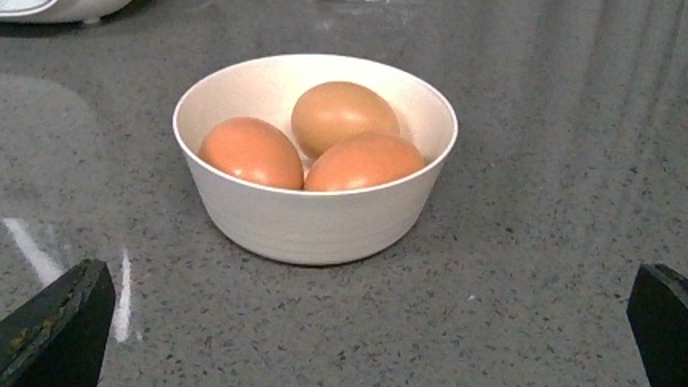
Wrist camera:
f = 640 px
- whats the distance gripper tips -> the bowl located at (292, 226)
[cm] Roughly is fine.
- approx. 13 centimetres
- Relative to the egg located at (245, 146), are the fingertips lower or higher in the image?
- lower
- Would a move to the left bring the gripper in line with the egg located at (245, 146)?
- yes
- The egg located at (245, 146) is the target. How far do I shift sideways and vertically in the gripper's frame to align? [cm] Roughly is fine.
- left 3 centimetres, down 6 centimetres
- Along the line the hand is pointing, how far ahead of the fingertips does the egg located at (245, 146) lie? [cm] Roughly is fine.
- approx. 14 centimetres
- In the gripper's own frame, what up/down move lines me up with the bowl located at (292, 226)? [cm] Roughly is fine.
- down 8 centimetres
